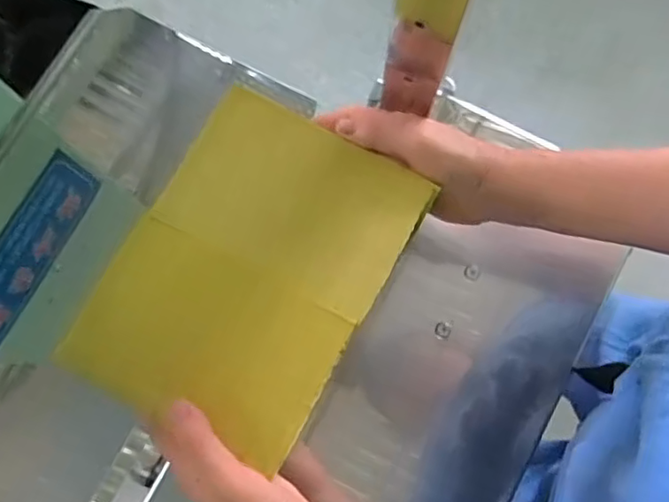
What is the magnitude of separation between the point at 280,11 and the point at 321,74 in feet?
0.591

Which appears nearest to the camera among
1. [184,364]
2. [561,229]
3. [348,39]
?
[184,364]

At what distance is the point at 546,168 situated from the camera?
0.385 metres

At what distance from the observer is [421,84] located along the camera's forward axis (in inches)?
16.48

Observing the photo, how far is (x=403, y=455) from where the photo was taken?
2.377 feet

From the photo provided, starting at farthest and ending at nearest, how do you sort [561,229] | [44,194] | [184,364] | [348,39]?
1. [348,39]
2. [44,194]
3. [561,229]
4. [184,364]

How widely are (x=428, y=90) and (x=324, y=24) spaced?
1.051 m

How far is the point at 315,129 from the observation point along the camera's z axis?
396 mm

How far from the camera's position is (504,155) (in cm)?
39.4

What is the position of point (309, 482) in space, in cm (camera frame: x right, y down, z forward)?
(-2.3, 21.1, 53.0)

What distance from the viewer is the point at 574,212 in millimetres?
391

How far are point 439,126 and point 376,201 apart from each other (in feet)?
0.231

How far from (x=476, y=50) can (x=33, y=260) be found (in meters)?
1.249

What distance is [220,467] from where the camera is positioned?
343 mm

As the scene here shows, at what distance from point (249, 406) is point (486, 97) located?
1.441m

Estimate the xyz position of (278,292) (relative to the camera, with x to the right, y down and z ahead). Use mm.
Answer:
(-37, 27, 382)

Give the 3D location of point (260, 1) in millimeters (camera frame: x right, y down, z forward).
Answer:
(-174, -588, 1363)

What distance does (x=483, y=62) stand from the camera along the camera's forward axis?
154.8cm

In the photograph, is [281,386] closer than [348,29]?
Yes

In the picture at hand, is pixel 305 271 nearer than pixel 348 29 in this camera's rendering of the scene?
Yes

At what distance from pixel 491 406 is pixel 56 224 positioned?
1.689ft

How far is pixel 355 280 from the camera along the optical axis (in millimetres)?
383
